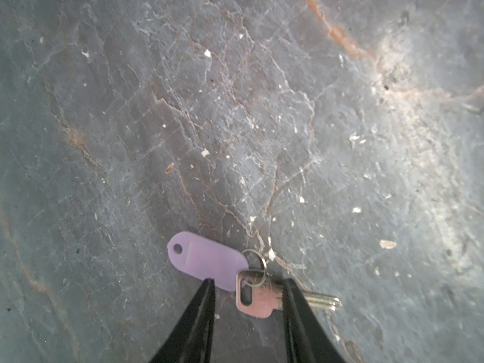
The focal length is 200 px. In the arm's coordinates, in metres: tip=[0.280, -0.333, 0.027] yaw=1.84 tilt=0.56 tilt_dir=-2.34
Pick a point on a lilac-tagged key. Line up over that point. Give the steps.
Lilac-tagged key: pixel (200, 257)
Where the gripper would land: (255, 275)
Offset right in the image: about -0.034 m
Offset up in the image: about 0.006 m
Image right, in the arm's axes = (cos(yaw), sin(yaw)) = (cos(1.84), sin(1.84)) = (-0.266, 0.964)
Image up, in the arm's axes = (-sin(yaw), cos(yaw)) = (-0.964, -0.266)
Move = offset right * image right + offset up * image up = -0.034 * (-0.266, 0.964) + 0.006 * (-0.964, -0.266) = (0.003, -0.034) m
Goal = tip + move = (0.280, -0.333) + (0.003, -0.034) = (0.283, -0.367) m
Length of the move = sqrt(0.003^2 + (-0.034)^2) = 0.034 m
Already lined up (within 0.02 m)? 0.034 >= 0.02, so no
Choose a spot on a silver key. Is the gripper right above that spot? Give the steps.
Silver key: pixel (267, 294)
Where the gripper would land: (255, 275)
Offset right in the image: about 0.006 m
Offset up in the image: about -0.009 m
Image right, in the arm's axes = (cos(yaw), sin(yaw)) = (cos(1.84), sin(1.84)) = (-0.266, 0.964)
Image up, in the arm's axes = (-sin(yaw), cos(yaw)) = (-0.964, -0.266)
Move = offset right * image right + offset up * image up = 0.006 * (-0.266, 0.964) + (-0.009) * (-0.964, -0.266) = (0.007, 0.008) m
Goal = tip + move = (0.280, -0.333) + (0.007, 0.008) = (0.287, -0.325) m
Length of the move = sqrt(0.007^2 + 0.008^2) = 0.011 m
Lined up (within 0.02 m)? 0.011 < 0.02, so yes
